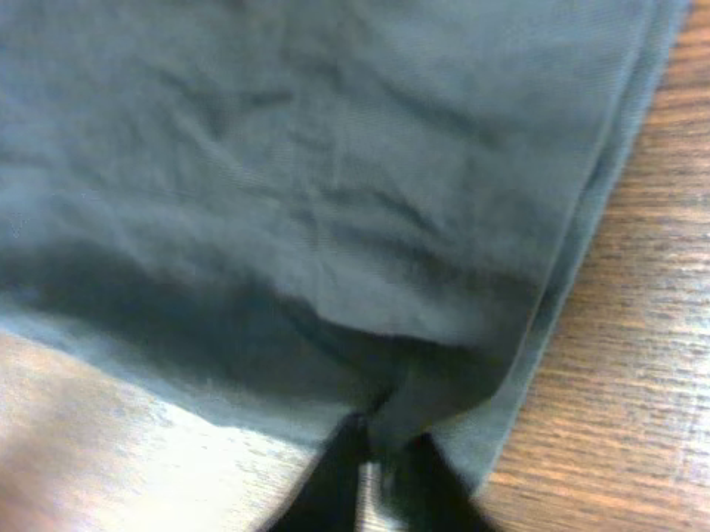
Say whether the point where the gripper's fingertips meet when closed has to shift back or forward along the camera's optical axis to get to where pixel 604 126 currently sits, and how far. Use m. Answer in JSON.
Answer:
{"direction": "back", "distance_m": 0.023}

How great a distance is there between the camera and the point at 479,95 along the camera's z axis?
79 mm

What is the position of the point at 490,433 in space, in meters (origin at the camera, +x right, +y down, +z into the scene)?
(0.029, 0.036, 0.102)

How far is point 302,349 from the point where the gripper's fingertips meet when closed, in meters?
0.031

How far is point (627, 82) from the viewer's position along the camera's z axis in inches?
2.71

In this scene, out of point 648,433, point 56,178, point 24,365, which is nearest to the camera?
point 648,433

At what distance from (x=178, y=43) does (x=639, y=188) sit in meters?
0.094

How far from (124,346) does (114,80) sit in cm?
7.8

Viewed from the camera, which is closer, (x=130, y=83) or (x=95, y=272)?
(x=130, y=83)

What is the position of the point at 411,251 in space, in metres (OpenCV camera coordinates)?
(0.011, -0.003, 0.094)

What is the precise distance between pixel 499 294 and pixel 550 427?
31mm

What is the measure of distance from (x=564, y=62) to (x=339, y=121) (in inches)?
1.60

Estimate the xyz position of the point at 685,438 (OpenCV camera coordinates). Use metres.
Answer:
(0.061, 0.032, 0.084)

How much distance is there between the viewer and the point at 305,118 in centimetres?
9.5

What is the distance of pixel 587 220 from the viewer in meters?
0.079

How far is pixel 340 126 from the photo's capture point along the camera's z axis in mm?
92

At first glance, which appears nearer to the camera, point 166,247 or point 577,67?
point 577,67

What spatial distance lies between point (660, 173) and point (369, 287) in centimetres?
5.7

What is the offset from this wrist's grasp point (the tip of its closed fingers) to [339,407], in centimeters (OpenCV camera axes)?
(-0.9, 0.0, 2.3)

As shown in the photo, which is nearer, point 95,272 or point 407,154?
point 407,154

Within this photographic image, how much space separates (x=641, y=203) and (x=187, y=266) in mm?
104

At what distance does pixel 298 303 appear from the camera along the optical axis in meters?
0.113

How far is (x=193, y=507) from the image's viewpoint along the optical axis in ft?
0.569

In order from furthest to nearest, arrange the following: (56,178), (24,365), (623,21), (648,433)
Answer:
(24,365)
(56,178)
(648,433)
(623,21)

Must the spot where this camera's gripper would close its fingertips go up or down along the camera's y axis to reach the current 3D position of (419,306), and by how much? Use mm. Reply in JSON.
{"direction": "up", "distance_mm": 26}

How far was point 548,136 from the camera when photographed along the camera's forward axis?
0.076m

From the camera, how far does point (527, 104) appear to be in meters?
0.076
